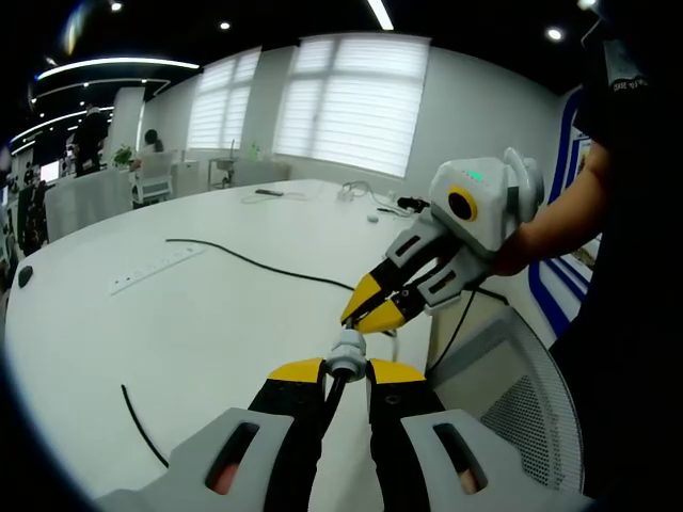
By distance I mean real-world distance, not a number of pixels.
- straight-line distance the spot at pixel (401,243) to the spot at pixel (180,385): 32.3 centimeters
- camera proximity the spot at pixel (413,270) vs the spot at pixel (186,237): The spot at pixel (413,270)
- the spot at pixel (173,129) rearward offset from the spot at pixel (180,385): 332.1 centimeters
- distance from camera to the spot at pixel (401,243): 20.4 centimeters
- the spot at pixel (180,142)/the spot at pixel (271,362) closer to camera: The spot at pixel (271,362)
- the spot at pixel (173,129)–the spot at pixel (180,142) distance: 64.0 centimeters
